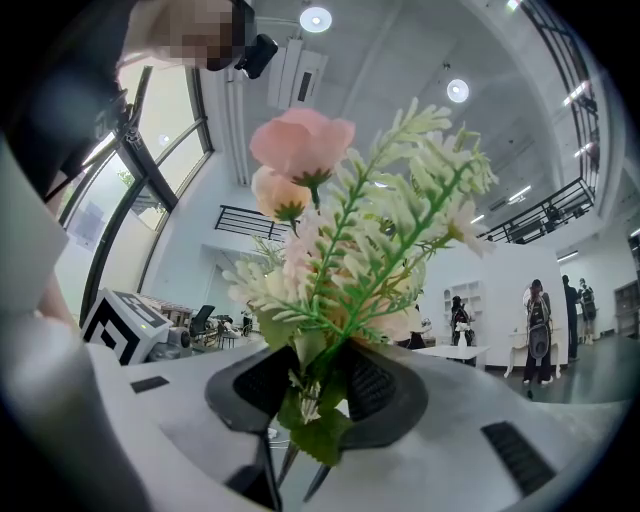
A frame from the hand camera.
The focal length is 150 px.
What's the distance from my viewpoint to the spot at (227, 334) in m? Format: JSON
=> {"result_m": 3.97}
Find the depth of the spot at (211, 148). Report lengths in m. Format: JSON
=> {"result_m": 2.79}
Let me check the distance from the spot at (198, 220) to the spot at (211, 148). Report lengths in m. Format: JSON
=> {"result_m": 1.90}
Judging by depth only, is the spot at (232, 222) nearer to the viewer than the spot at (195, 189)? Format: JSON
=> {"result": false}
